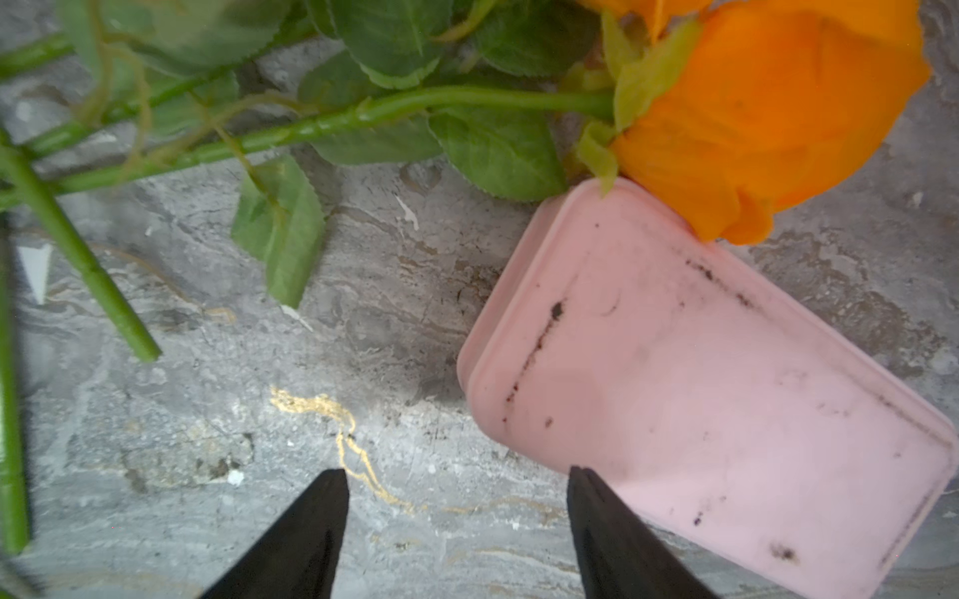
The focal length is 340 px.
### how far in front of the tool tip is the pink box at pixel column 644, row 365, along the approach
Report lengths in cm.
2.9

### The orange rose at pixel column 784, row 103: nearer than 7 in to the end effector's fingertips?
yes

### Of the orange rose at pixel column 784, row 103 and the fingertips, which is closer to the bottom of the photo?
the fingertips

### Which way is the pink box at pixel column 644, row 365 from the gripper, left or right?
right

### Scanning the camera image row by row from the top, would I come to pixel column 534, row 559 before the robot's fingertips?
no

